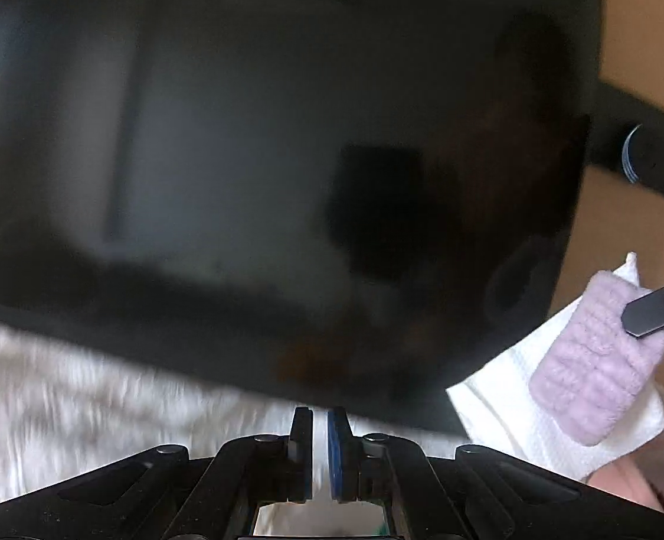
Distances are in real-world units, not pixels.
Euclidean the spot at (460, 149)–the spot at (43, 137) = 294 mm
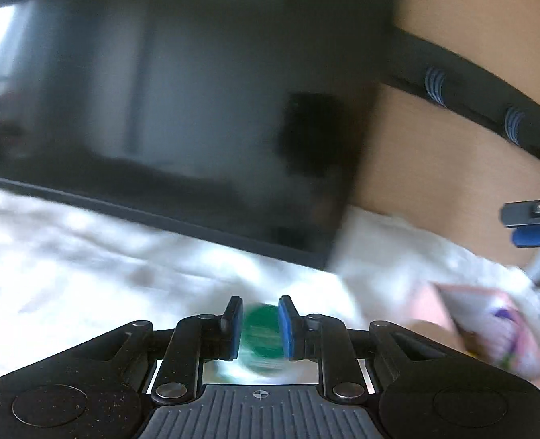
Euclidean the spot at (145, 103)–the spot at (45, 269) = 225 mm
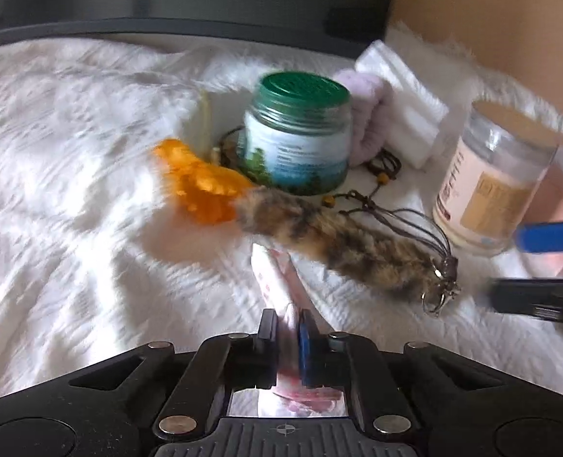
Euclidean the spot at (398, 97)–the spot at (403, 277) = 177 mm
